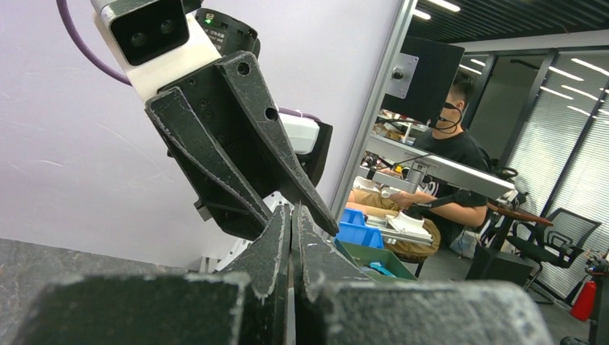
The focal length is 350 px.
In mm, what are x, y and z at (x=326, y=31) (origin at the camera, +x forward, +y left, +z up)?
(768, -50, 313)

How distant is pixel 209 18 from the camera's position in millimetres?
275

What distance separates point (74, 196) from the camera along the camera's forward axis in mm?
760

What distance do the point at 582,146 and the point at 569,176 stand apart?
0.363 m

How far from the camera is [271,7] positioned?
73.2 centimetres

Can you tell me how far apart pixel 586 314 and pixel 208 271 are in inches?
154.45

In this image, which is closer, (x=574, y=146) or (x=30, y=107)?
(x=30, y=107)

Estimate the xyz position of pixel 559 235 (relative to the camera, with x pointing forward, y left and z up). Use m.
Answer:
(3.455, -2.521, -0.624)

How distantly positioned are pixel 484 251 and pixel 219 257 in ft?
9.213

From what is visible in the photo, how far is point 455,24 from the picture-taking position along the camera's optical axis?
4923mm

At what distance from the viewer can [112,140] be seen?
745 millimetres

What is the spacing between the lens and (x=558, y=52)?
166.91 inches

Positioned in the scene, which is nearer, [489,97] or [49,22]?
[49,22]

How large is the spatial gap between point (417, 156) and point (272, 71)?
1.484 ft

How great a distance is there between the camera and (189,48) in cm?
21.5

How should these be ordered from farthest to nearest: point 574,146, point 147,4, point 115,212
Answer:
point 574,146 → point 115,212 → point 147,4

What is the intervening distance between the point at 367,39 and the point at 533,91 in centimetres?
454.5

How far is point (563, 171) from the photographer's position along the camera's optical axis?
395.3cm

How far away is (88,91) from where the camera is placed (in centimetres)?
70.9

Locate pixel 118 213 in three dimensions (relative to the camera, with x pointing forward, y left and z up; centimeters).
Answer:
(78.9, 43.1, -9.4)

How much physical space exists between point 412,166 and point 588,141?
13.345 ft

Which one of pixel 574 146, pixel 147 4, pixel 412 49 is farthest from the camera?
pixel 574 146

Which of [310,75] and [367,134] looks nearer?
[310,75]
